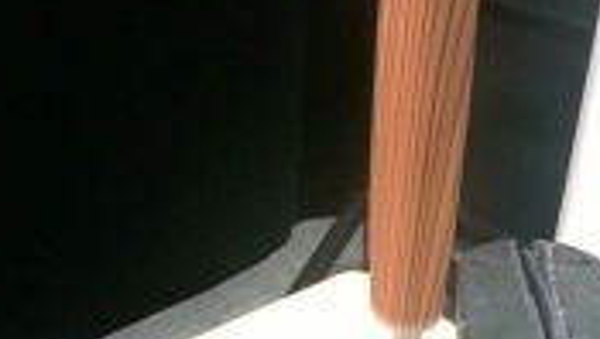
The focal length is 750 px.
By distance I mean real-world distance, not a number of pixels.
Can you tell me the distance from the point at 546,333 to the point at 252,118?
1.509 meters

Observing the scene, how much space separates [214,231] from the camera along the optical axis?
161.1 centimetres

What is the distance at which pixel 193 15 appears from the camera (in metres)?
1.411

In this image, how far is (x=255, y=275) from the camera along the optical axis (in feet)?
5.835

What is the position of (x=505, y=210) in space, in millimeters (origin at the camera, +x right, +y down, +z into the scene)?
(529, 103, 1869)

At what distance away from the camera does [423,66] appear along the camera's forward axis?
0.137m

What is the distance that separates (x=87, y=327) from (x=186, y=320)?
0.214 m

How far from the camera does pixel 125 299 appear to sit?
150.8cm

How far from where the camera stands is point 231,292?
5.613 feet

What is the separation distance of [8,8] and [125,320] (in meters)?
0.612

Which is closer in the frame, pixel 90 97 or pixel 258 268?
pixel 90 97

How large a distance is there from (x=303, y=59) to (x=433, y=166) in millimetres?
1513

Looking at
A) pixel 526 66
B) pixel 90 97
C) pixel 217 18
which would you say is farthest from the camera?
pixel 526 66

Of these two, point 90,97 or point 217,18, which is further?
point 217,18

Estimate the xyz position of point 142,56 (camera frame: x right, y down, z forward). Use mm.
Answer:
(-255, -186, 1371)

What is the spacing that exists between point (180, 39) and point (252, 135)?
266 mm

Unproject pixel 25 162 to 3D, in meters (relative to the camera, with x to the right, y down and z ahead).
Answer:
(-0.421, -0.005, 1.294)

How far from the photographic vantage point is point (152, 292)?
1.548 meters

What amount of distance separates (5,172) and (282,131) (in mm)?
568

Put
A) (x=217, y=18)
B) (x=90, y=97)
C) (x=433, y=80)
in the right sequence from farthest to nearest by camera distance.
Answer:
(x=217, y=18)
(x=90, y=97)
(x=433, y=80)

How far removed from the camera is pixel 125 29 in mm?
1332

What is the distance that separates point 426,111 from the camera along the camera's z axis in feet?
0.461
